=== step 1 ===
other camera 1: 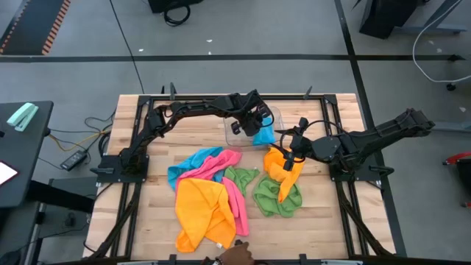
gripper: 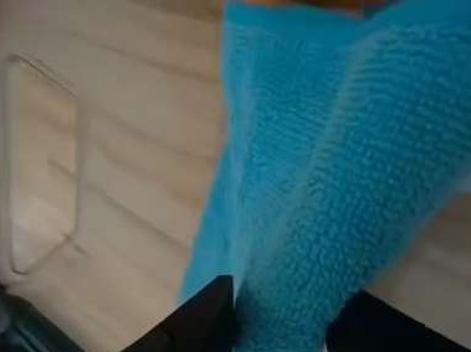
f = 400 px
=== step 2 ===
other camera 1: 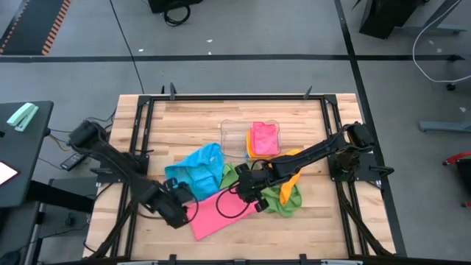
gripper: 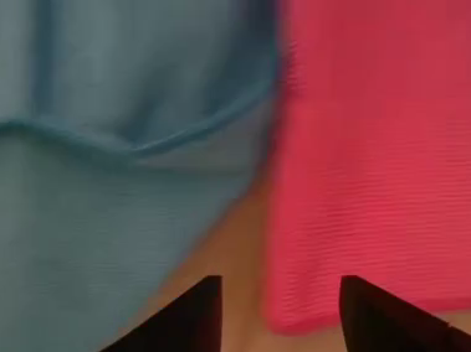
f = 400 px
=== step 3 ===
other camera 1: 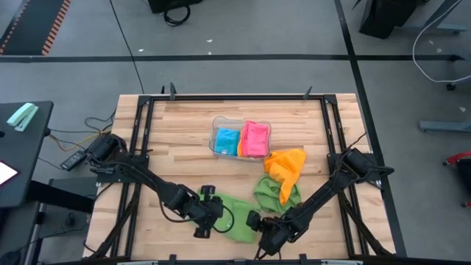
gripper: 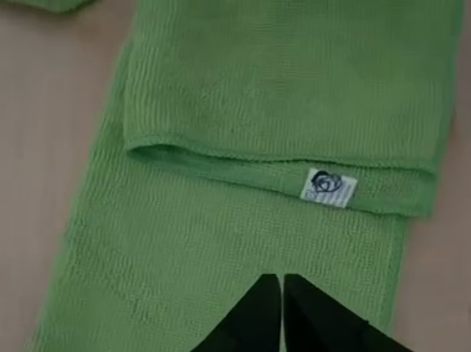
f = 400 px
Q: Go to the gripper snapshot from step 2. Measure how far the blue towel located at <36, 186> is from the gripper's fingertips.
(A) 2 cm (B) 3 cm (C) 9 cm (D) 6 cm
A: C
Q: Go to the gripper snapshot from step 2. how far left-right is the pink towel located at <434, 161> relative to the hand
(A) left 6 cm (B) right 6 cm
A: B
